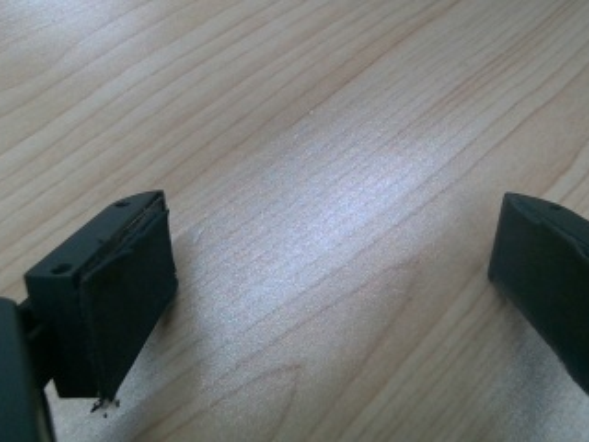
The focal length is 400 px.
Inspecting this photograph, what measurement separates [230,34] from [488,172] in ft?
0.316

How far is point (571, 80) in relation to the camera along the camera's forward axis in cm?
13.0

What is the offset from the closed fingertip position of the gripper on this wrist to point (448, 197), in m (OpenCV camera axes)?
(0.030, -0.009, 0.000)

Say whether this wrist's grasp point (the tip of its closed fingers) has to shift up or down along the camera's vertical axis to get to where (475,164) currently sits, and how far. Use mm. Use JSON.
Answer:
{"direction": "up", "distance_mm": 19}

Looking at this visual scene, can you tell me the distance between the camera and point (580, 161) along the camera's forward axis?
0.116m

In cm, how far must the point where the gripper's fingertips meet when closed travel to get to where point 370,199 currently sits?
1.1

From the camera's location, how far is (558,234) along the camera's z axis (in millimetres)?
69

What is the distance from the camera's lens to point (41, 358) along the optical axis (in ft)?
0.204

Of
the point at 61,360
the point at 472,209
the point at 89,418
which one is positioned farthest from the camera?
the point at 472,209

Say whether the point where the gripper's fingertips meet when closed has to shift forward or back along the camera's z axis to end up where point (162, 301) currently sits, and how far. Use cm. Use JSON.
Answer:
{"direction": "back", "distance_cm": 2.0}

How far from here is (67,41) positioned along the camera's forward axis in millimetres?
137

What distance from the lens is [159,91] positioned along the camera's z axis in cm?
12.8

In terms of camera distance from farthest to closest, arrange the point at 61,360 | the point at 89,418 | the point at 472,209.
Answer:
1. the point at 472,209
2. the point at 89,418
3. the point at 61,360

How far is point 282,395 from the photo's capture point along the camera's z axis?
0.297 ft

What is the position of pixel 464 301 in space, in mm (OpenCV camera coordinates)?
(43, 20, 99)

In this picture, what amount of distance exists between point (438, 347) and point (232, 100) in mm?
92

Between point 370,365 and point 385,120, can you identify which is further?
point 385,120

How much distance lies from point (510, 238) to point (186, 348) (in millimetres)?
77

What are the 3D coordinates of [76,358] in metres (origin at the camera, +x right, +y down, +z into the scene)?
(-0.035, 0.022, 0.064)

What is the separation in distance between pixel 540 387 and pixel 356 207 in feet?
0.203

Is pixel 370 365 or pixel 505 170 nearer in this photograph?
pixel 370 365

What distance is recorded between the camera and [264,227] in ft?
0.354

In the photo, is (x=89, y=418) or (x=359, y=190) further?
(x=359, y=190)

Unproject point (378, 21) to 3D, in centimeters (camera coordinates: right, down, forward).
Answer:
(3.0, -7.1, 14.1)

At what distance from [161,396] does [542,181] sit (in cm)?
11.7

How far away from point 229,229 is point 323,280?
0.029 metres

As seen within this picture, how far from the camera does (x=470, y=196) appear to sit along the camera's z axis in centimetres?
11.2
